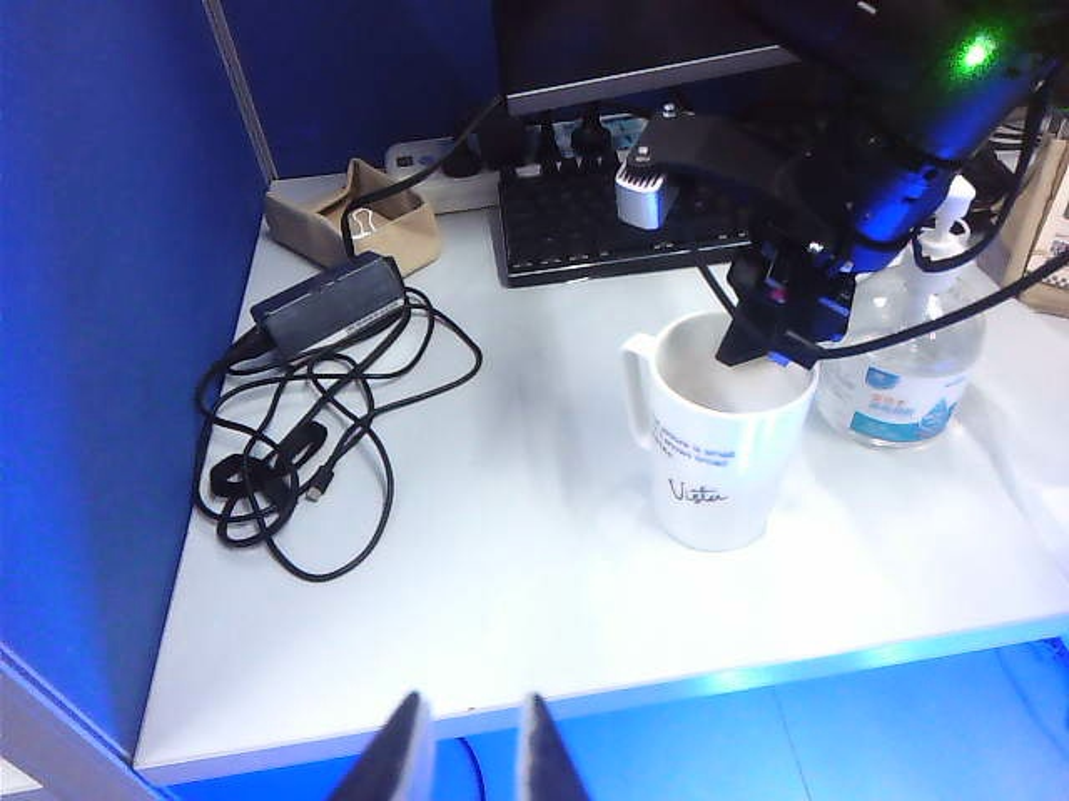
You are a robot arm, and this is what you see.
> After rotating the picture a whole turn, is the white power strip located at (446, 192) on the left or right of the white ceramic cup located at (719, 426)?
Left
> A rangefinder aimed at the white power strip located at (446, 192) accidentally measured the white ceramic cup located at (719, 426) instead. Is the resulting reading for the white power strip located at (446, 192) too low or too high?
Too low
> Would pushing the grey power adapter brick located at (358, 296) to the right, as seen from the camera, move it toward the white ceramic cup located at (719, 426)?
Yes
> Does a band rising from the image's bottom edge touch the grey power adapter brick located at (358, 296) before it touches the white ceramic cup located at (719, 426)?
No
